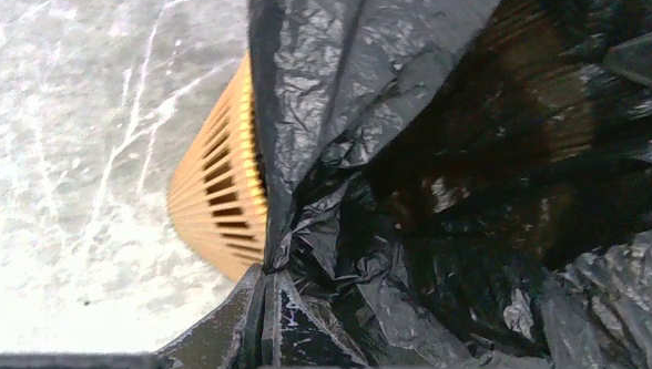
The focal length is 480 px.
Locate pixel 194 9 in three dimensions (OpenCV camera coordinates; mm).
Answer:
(-125, -165, 453)

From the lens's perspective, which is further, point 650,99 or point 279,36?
point 650,99

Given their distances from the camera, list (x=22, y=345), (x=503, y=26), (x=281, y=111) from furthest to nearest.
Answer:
(x=22, y=345) → (x=503, y=26) → (x=281, y=111)

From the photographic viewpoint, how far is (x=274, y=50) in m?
0.141

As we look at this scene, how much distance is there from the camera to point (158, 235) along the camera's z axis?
41.7 cm

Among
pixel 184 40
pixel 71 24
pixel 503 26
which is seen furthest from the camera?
pixel 184 40

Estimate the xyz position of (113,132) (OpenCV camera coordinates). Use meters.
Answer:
(-0.186, -0.045, 0.408)

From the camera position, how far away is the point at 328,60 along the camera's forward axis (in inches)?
5.66

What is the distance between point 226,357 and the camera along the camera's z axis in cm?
7.5

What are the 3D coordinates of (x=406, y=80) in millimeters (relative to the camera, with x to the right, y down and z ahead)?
(25, -33, 157)

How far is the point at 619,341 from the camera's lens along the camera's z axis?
21.9cm

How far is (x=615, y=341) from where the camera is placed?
0.219 metres

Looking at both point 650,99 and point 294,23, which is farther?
point 650,99

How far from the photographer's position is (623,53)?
0.929 feet

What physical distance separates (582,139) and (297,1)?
0.781 feet

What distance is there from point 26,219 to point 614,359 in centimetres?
40.6

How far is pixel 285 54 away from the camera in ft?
0.463

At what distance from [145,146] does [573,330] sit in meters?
0.353

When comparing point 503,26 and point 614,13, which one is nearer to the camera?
point 614,13

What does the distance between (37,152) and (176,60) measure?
0.481 ft

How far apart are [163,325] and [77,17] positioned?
0.915 feet

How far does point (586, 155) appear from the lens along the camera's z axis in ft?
1.004

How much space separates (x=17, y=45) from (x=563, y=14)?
39.9cm
